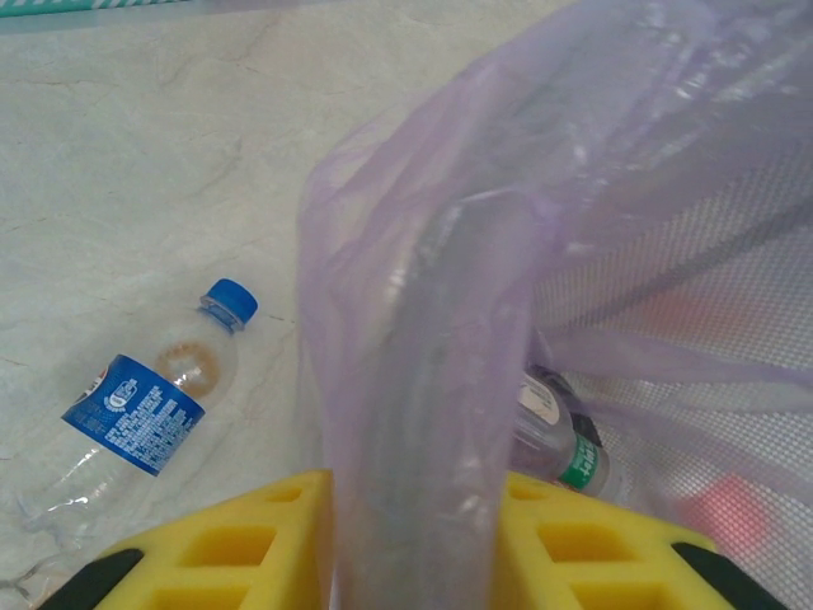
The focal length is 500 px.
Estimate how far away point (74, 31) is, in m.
0.357
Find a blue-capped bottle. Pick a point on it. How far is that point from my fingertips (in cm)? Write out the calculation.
Where the fingertips would meet: pixel (403, 495), depth ≈ 9.3 cm
Blue-capped bottle: pixel (125, 426), depth ≈ 24.5 cm
Ahead = object depth - fingertip depth = 24.5 - 9.3 = 15.2 cm
Right of the fingertips ≈ -13.6 cm
Down from the fingertips ≈ 2.4 cm
Total distance = √(ahead² + right² + down²) = √(15.2² + (-13.6)² + 2.4²) = 20.5 cm
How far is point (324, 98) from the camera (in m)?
0.402
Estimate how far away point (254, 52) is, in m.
0.396
